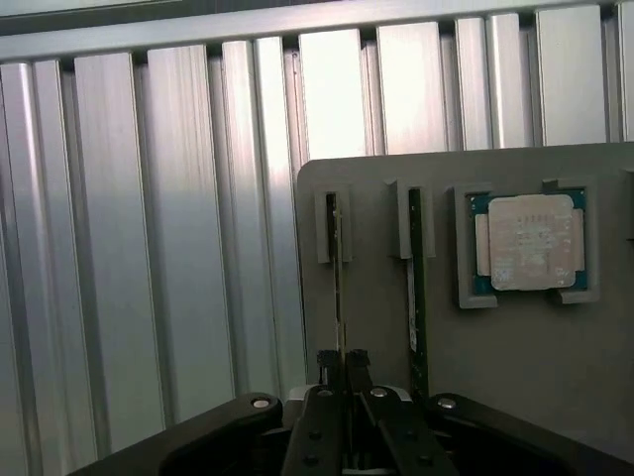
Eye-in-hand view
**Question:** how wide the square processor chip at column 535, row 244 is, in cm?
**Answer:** 3.8 cm

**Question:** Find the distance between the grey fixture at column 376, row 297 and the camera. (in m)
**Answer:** 0.191 m

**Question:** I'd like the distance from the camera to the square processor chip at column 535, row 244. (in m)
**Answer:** 0.175 m

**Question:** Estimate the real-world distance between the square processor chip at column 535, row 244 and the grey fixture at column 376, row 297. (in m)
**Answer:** 0.076 m

